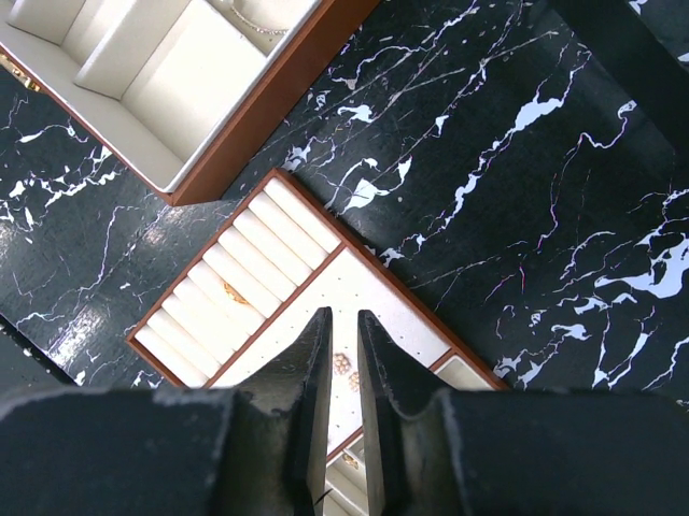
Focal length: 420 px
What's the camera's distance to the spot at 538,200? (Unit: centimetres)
25.2 centimetres
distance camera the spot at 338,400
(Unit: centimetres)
26.9 centimetres
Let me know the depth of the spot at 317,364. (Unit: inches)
3.7 inches
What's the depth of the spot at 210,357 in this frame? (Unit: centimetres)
27.7 centimetres
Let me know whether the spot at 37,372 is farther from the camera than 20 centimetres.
Yes
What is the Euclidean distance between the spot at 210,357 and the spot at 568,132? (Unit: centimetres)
26.1 centimetres
